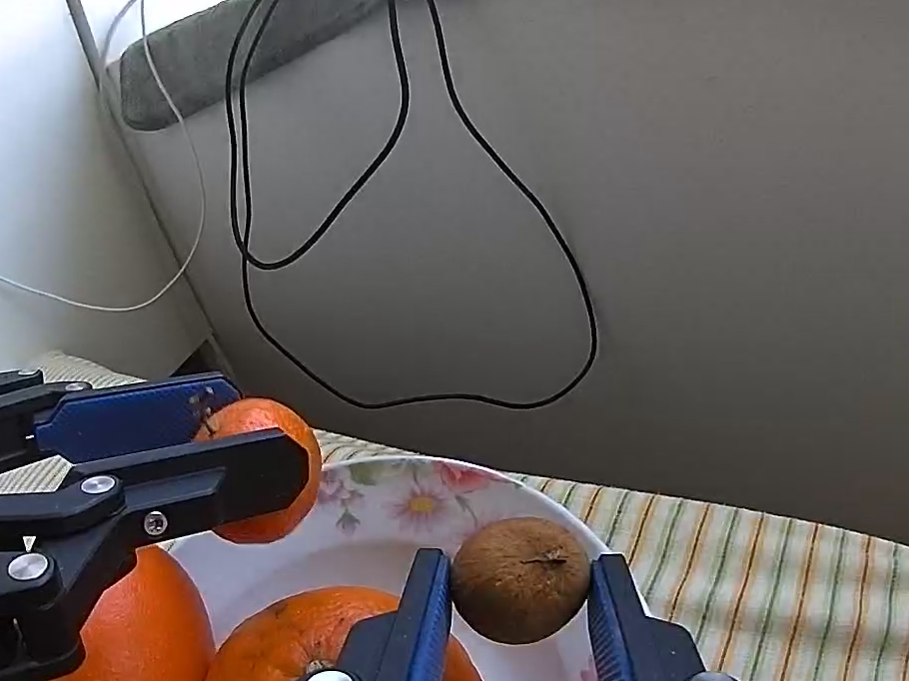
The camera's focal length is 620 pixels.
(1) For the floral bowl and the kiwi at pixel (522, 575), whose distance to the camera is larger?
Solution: The floral bowl
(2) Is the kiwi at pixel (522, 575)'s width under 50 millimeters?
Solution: Yep
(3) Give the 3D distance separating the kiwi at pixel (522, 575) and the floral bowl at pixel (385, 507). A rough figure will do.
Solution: 97 millimeters
